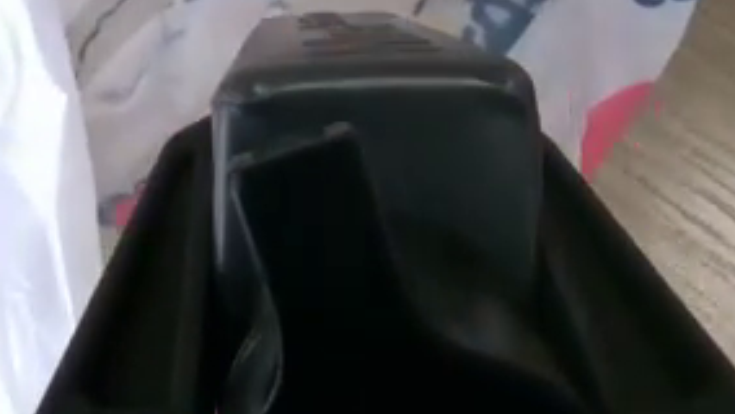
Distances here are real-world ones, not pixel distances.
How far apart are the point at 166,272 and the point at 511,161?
41mm

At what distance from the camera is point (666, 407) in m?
0.083

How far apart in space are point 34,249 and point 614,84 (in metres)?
0.112

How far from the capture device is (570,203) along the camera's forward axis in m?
0.108

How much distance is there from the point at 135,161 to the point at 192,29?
0.137 feet

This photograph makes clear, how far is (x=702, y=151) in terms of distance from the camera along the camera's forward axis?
21.1cm

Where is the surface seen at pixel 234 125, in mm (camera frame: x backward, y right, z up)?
(-90, -14, 9)

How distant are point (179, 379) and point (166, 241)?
23mm

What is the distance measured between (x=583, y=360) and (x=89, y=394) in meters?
0.049

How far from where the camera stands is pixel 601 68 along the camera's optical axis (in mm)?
165

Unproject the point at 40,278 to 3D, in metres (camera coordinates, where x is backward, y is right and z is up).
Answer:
(-0.148, -0.059, -0.013)

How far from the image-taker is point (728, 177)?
0.209m

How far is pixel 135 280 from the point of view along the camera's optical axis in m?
0.093

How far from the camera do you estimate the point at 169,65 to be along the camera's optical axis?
23.7cm

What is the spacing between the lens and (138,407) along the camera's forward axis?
79mm

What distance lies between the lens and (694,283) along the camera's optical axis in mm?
206

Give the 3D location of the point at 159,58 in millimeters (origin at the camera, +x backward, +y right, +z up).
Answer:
(-238, -60, 43)
